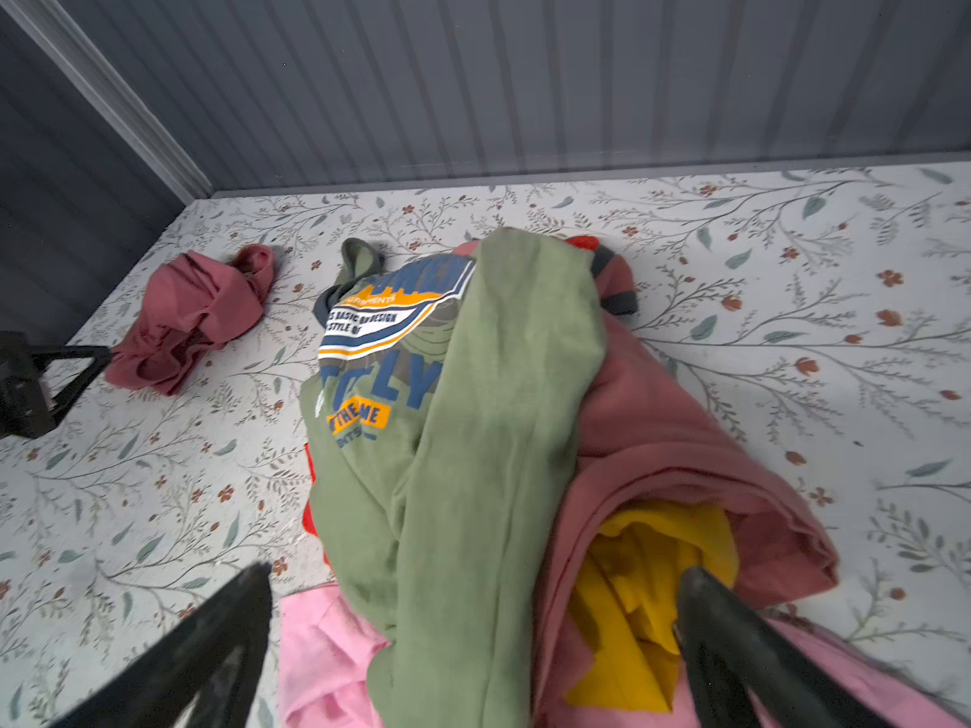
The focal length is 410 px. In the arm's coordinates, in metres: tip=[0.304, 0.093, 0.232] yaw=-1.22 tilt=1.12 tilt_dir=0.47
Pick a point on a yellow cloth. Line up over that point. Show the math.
Yellow cloth: at (627, 593)
Going straight down, the gripper lands at: (522, 622)
Error right in the image ≈ 0.046 m
Error up in the image ≈ 0.019 m
Image right, in the arm's axes = (cos(yaw), sin(yaw)) = (cos(-1.22), sin(-1.22)) = (0.344, -0.939)
Image up, in the arm's axes = (-sin(yaw), cos(yaw)) = (0.939, 0.344)
Move = error right × image right + error up × image up = 0.046 × (0.344, -0.939) + 0.019 × (0.939, 0.344) = (0.034, -0.037) m
New position = tip + move = (0.304, 0.093) + (0.034, -0.037) = (0.338, 0.056) m
Distance to move = √(0.034² + (-0.037)²) = 0.050 m
Lined up already (within 0.02 m)? 0.050 ≥ 0.02, so no
